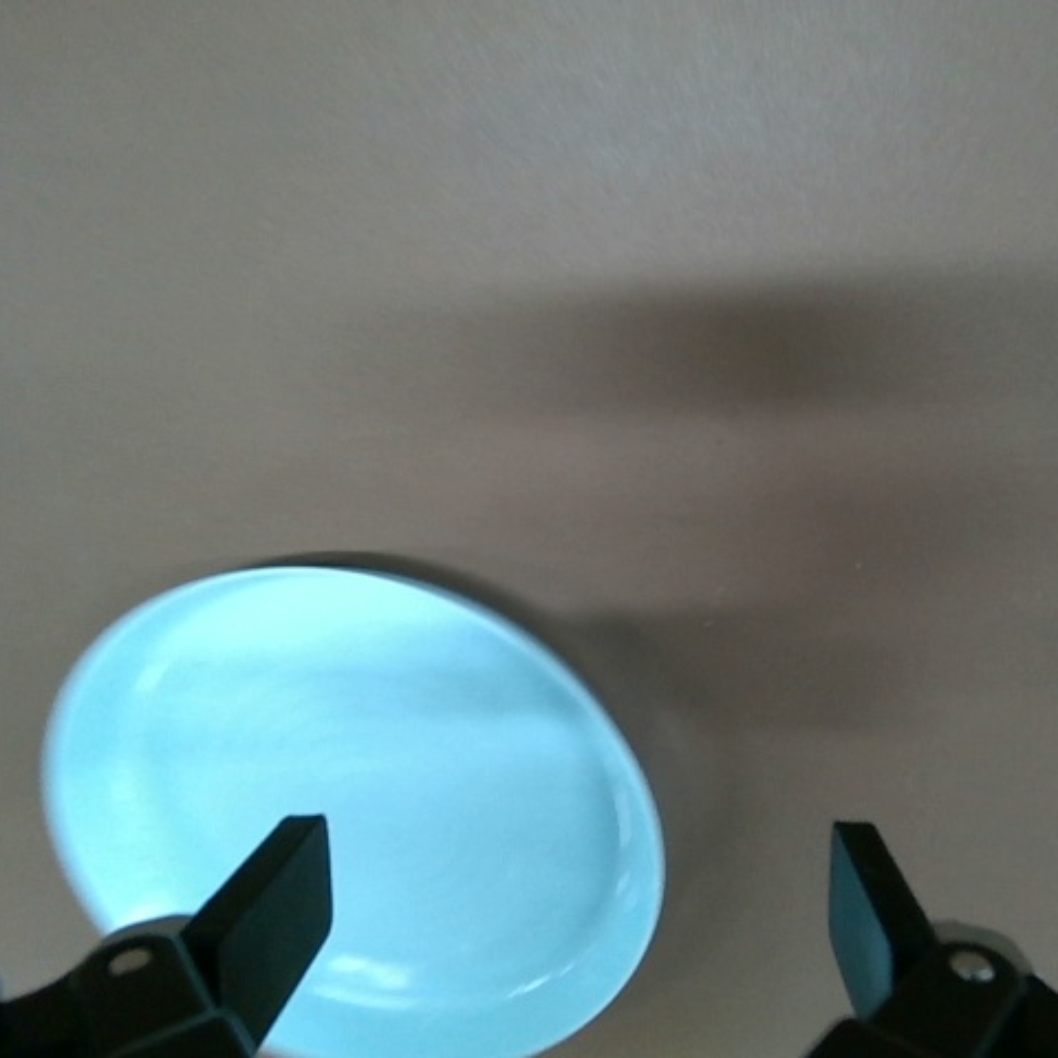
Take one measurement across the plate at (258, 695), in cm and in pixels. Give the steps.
Actual span ≈ 19.1 cm
Edges: (47, 812), (655, 812)
Apparent span = 655 - 47 = 608 px
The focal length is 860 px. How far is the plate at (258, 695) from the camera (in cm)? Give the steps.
Depth = focal length · actual span / apparent span = 860 · 19.1 / 608 = 27.0 cm
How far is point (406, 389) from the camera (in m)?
0.226
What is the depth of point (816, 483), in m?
0.226
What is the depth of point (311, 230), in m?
0.214
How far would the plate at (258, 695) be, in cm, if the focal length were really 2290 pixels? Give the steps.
Depth = focal length · actual span / apparent span = 2290 · 19.1 / 608 = 71.9 cm
